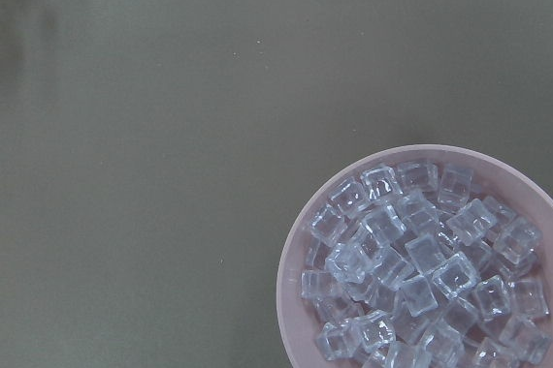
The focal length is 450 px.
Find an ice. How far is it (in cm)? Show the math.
Location: (472, 220)
Edge pixels: (457, 235), (486, 210)
Size in pixels = √((486 − 457)² + (235 − 210)²) = 38 px
Physical size ≈ 2.7 cm
Depth = focal length × physical size / size in pixels = 450 × 2.7 / 38 = 32.0 cm
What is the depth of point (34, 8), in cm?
45.5
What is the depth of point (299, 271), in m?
0.32
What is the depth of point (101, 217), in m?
0.43
